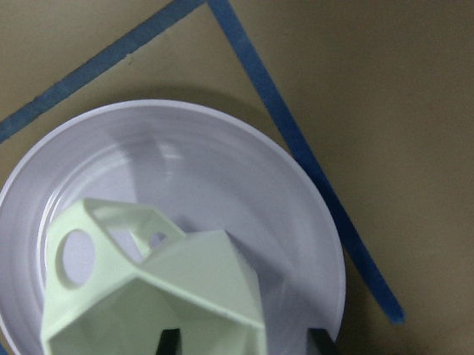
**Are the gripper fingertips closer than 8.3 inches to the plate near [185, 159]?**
Yes.

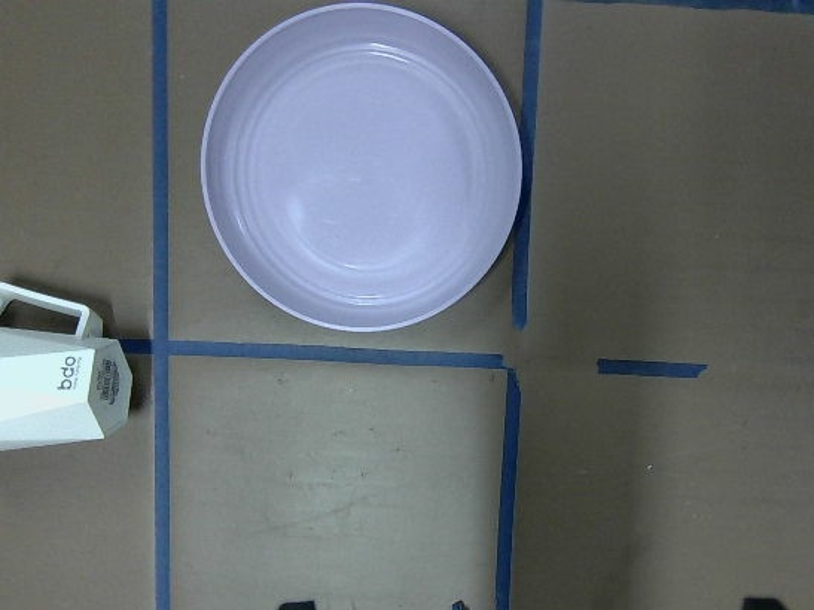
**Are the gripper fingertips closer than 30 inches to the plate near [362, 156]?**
Yes.

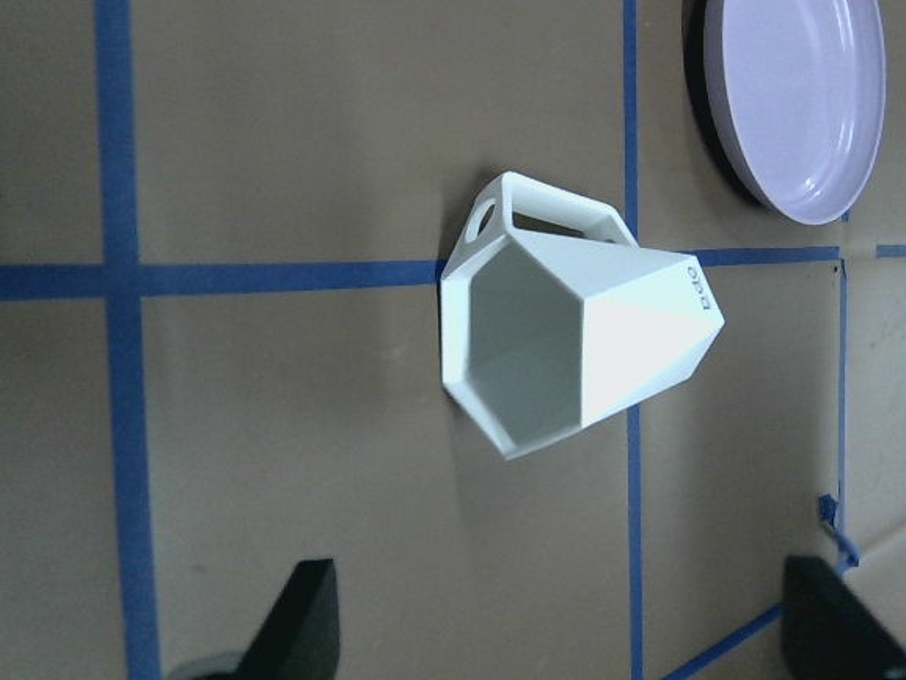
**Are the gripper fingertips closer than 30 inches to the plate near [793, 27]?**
Yes.

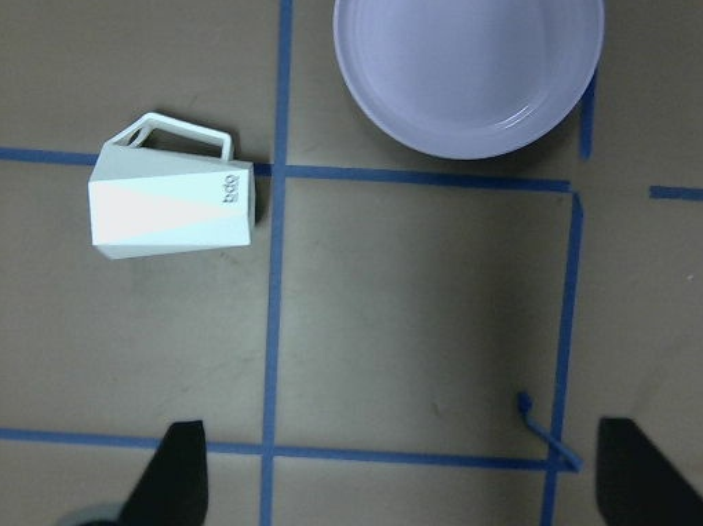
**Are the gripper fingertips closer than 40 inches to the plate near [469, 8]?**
Yes.

